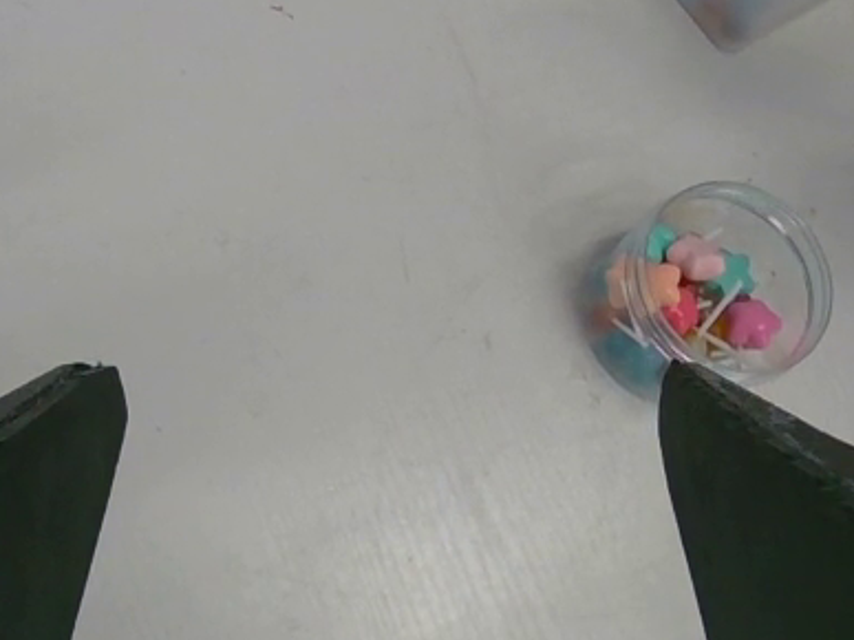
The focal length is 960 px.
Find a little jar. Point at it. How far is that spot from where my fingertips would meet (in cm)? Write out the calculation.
Where the fingertips would meet: pixel (385, 387), depth ≈ 14.9 cm
Little jar: pixel (702, 292), depth ≈ 40.5 cm
Forward = object depth - fingertip depth = 40.5 - 14.9 = 25.6 cm
Right of the fingertips ≈ 13.1 cm
Down from the fingertips ≈ -0.8 cm
Straight-line distance = sqrt(forward^2 + right^2 + down^2) = sqrt(25.6^2 + 13.1^2 + (-0.8)^2) = 28.8 cm
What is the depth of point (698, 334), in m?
0.399
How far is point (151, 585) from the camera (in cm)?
35.8
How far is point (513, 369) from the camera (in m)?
0.413
